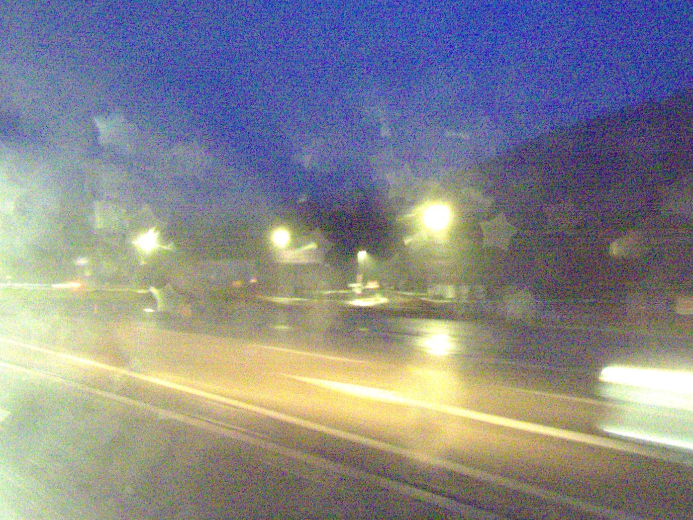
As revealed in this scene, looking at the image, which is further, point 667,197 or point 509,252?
point 667,197

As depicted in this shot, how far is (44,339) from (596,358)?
39.6 ft

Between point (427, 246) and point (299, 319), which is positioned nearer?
point (299, 319)

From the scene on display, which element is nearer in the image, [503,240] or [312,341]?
[312,341]

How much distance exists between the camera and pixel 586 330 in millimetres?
11372

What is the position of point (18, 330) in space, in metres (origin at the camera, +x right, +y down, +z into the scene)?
(-9.67, 2.01, 14.76)

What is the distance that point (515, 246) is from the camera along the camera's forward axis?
43.5 metres

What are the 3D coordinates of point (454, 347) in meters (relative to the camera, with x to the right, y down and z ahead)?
(2.06, 1.62, 9.51)

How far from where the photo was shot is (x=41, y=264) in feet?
143

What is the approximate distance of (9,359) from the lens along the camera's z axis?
9.43m

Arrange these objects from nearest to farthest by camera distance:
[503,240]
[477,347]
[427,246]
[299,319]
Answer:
[477,347], [299,319], [503,240], [427,246]

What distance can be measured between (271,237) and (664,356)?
16280 mm

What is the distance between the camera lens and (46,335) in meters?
13.4

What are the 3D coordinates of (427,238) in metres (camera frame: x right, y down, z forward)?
(9.99, -2.61, 61.66)

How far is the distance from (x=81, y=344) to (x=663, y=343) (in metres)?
11.8

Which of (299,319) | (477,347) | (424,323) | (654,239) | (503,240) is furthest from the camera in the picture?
(654,239)

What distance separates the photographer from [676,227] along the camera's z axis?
72.9 m

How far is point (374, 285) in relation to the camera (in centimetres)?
4882

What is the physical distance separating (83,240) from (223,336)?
39.2m

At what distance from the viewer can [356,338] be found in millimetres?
10891

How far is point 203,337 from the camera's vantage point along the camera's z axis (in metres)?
12.0

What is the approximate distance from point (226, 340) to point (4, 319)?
1275cm

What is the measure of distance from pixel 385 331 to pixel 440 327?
56.3 inches
